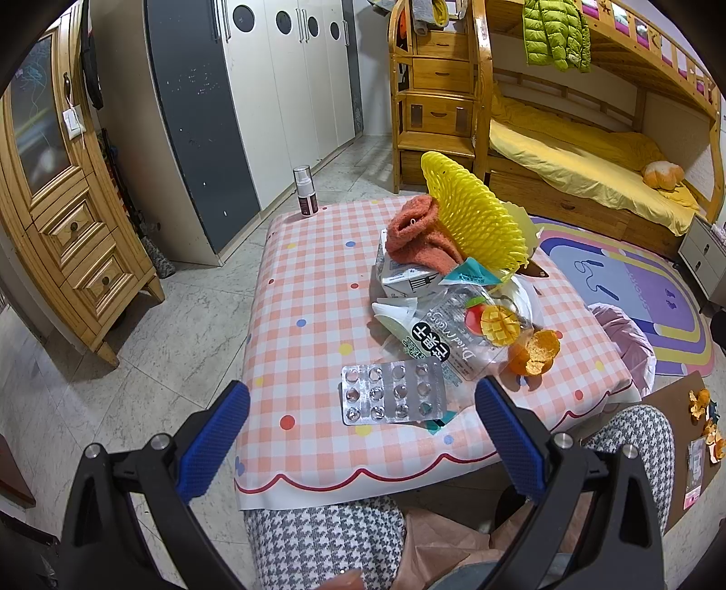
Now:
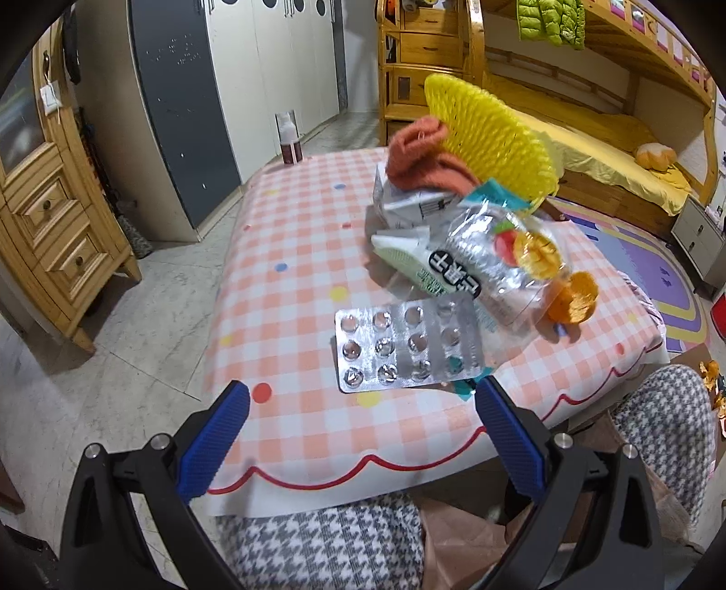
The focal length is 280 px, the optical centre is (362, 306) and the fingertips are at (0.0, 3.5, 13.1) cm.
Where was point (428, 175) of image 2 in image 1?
[418, 254]
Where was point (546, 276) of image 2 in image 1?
[505, 343]
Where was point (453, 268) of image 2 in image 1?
[430, 338]
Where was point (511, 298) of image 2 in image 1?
[473, 361]
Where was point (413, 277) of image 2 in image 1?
[401, 340]
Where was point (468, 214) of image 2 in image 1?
[447, 292]
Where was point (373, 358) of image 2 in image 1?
[368, 402]
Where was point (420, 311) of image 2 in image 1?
[403, 369]
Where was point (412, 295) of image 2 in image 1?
[399, 355]
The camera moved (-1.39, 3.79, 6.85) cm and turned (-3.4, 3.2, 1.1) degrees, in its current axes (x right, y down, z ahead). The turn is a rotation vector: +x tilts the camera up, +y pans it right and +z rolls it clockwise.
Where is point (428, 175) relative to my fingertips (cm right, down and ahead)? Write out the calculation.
Match in image 1: (418, 254)
Lens distortion: too large to triangulate
Estimated depth ≈ 20.9 cm
Right of the camera ≈ 5.5 cm
Down from the camera ≈ -10.8 cm
From the fingertips = (right, down, depth) − fingertips = (5.5, -10.8, 20.9) − (0.0, 3.5, 13.1) = (5.5, -14.3, 7.8) cm
Would the fingertips close on that exact spot? no
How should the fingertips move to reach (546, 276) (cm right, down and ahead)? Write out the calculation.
Match in image 1: (505, 343)
Lens distortion: too large to triangulate
Estimated depth ≈ 16.4 cm
Right of the camera ≈ 12.9 cm
Down from the camera ≈ -2.1 cm
From the fingertips = (right, down, depth) − fingertips = (12.9, -2.1, 16.4) − (0.0, 3.5, 13.1) = (12.9, -5.6, 3.3) cm
Would the fingertips close on that exact spot? no
